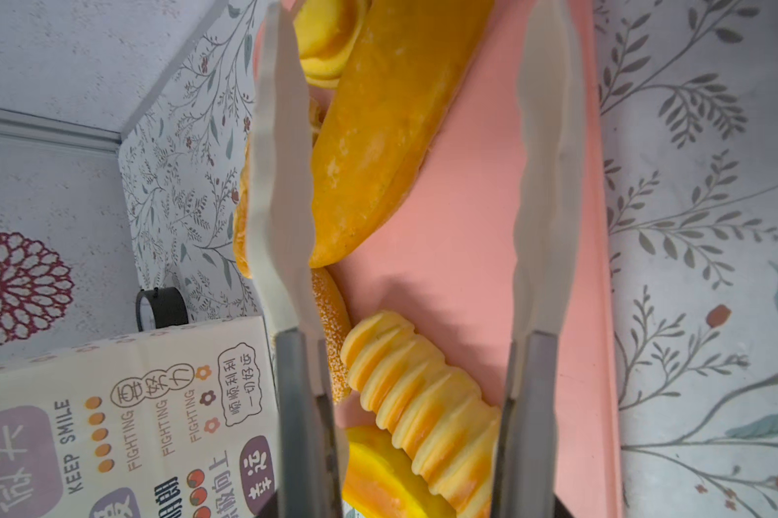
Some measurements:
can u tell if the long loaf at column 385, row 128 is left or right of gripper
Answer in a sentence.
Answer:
The lateral correction needed for the long loaf at column 385, row 128 is to the left.
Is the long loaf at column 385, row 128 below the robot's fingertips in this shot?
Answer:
No.
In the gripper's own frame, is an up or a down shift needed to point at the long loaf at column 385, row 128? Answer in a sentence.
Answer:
In the gripper's own frame, pointing straight at the long loaf at column 385, row 128 requires the gripper to move up.
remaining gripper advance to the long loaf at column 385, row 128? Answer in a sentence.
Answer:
The long loaf at column 385, row 128 lies ahead of the gripper tips, along the gripper axis, by 0.130 meters.
